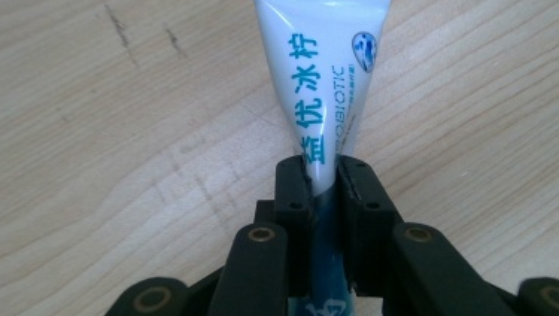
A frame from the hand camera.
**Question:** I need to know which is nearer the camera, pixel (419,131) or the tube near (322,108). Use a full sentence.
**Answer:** For pixel (419,131) versus the tube near (322,108), closer to the camera is the tube near (322,108).

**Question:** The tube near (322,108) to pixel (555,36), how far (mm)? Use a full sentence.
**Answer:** The direct distance between the tube near (322,108) and pixel (555,36) works out to 130 millimetres.

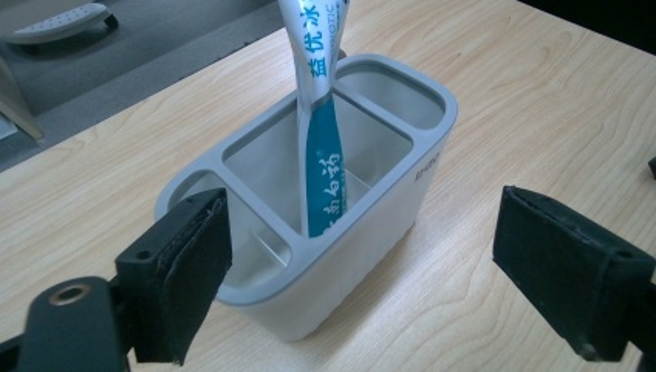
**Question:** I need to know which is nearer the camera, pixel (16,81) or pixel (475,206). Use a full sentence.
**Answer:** For pixel (16,81) versus pixel (475,206), closer to the camera is pixel (475,206).

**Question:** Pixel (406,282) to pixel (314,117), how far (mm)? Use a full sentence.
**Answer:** The direct distance between pixel (406,282) and pixel (314,117) works out to 140 millimetres.

